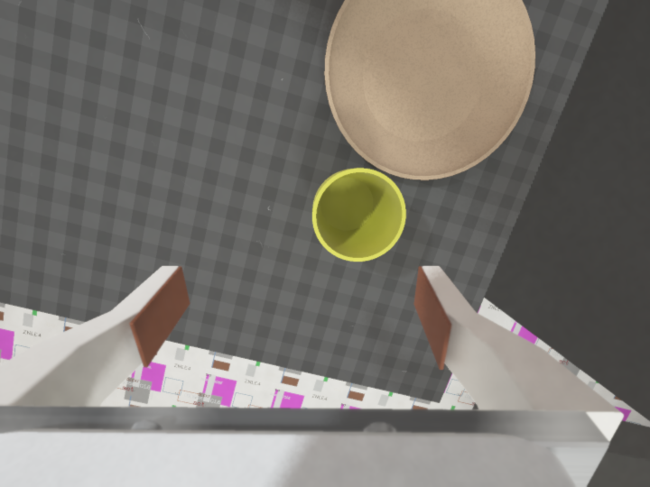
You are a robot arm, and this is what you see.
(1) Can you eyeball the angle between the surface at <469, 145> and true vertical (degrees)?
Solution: 61
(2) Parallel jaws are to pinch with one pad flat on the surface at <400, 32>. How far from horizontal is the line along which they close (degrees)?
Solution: 90
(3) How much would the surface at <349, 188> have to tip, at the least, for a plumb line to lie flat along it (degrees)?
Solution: 90
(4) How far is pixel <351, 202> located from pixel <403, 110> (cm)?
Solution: 8
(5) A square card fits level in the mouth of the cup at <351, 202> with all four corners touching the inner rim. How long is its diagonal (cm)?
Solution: 5
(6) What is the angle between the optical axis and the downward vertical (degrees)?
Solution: 13
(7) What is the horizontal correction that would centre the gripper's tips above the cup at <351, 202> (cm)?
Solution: 4
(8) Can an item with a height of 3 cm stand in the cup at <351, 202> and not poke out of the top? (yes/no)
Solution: Yes.
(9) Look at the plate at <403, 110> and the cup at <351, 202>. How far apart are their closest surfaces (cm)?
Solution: 1
